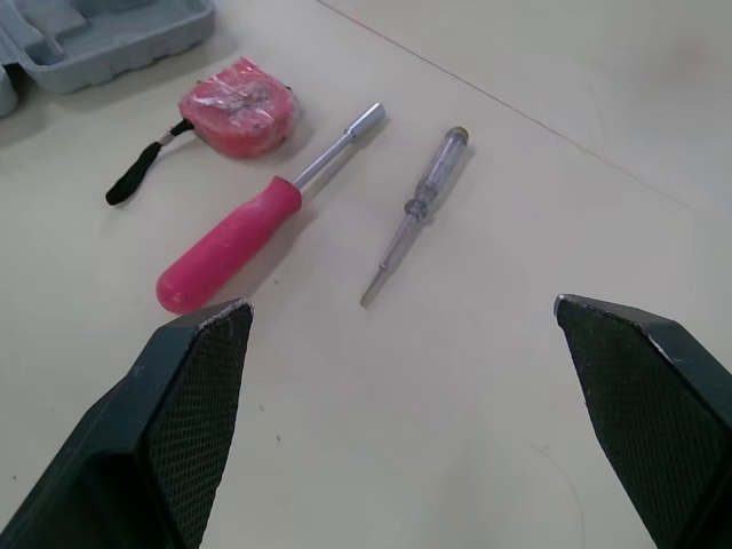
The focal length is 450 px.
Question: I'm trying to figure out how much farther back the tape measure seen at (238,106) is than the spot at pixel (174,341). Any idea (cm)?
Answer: Close to 18.7 cm.

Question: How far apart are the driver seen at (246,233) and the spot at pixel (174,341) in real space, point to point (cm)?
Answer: Roughly 15.0 cm in a straight line.

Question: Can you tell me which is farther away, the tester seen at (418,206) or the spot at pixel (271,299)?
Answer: The tester seen at (418,206) is more distant.

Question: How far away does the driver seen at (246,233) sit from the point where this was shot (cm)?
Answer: 21.4 cm from the camera.

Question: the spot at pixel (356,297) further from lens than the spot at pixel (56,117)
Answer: No.

